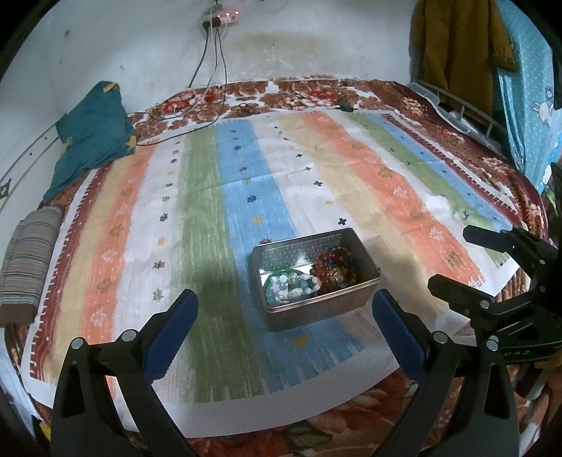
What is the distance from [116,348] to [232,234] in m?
0.311

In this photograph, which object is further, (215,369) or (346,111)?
(346,111)

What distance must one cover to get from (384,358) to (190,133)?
79.5 cm

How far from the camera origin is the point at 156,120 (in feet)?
2.366

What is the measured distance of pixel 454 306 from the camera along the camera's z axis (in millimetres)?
101

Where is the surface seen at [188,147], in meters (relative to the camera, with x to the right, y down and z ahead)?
(-0.293, -0.259, 0.577)

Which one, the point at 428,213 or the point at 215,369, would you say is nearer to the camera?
the point at 215,369

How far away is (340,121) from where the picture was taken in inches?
27.54

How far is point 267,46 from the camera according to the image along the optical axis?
74.8 cm

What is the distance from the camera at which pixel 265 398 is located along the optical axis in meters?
0.178

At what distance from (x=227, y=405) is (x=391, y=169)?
1.932ft

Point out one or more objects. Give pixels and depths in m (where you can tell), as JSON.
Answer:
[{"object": "striped roll", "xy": [30, 260]}, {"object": "open metal tin", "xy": [367, 285], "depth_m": 0.229}, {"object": "pale blue-white bead bracelet", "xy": [293, 285]}, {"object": "striped cloth", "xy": [316, 168], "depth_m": 0.483}, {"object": "teal garment", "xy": [93, 137]}]

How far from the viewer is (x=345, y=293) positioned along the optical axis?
0.732 feet

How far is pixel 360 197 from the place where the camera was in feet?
1.394

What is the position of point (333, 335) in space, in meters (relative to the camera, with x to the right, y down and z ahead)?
(0.059, 0.126, 0.236)

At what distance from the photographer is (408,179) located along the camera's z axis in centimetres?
48.1

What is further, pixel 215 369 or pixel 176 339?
pixel 215 369

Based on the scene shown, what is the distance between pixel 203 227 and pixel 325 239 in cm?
21.7
